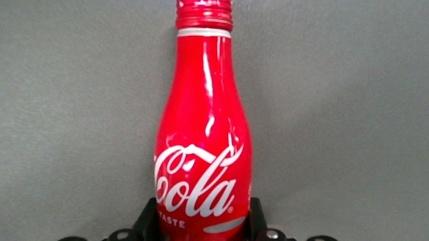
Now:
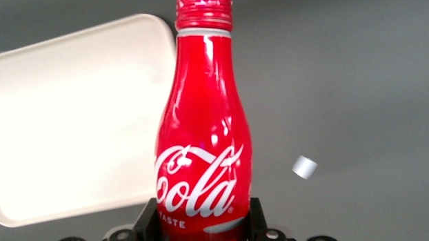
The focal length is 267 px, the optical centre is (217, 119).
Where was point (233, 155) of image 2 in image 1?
moved
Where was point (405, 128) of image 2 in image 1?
[390, 47]
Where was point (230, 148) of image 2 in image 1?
moved
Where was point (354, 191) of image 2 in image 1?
[339, 217]
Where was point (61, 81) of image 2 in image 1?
out of view
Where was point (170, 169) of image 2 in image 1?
moved
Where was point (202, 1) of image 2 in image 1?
moved
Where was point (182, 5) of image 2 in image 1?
moved
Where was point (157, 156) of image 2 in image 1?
moved
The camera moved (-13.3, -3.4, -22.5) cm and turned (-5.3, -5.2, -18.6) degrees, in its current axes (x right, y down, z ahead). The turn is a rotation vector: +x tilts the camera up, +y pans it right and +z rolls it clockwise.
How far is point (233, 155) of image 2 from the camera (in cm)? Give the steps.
Match in image 1: it moved, so can't triangulate
Depth ≈ 11.8 cm
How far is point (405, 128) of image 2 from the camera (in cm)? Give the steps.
Match in image 1: (390, 47)
Lens distortion: small
Corrected for the turn = (390, 47) rotated by (5.3, 5.2, 18.6) degrees = (450, 83)
Parallax in x = 450 - 405 = 45 px
Pixels from centre = 450 - 217 = 233 px
Depth = (focal length * move right - pixels from centre * move ahead) / parallax = (267 * (-13.3) - 233 * (-22.5)) / 45 = (-3551.1 - (-5242.5)) / 45 = 1691.4 / 45 = 37.6 cm
